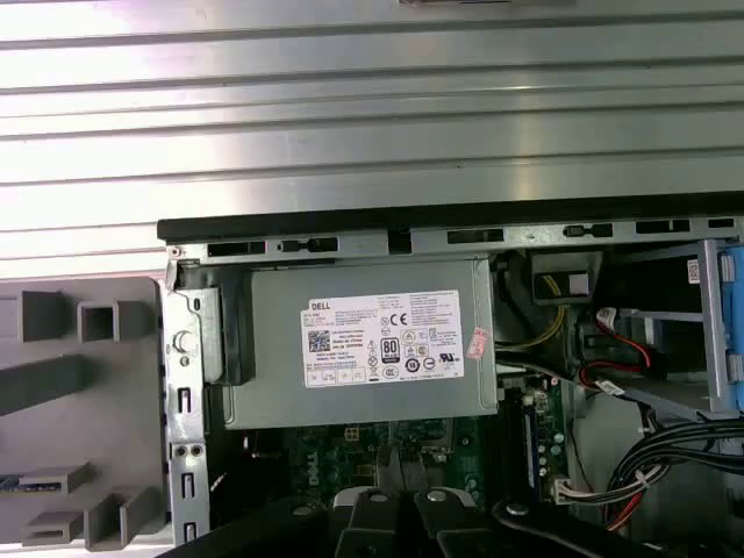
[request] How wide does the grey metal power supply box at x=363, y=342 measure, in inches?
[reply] 3.0
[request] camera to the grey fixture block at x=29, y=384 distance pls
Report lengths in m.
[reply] 0.315
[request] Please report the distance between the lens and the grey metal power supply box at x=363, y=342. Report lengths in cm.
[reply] 22.4
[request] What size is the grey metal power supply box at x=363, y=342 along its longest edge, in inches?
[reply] 4.5
